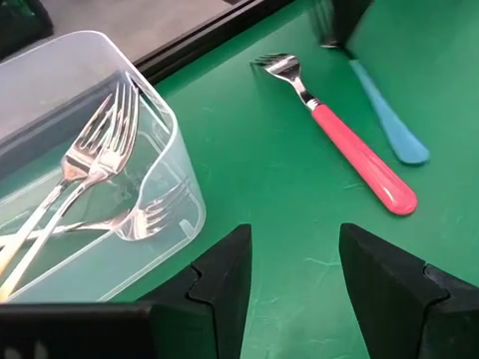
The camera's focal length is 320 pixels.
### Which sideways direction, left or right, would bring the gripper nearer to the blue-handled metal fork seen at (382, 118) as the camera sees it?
right

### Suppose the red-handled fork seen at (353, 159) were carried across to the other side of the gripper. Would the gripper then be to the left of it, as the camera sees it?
no

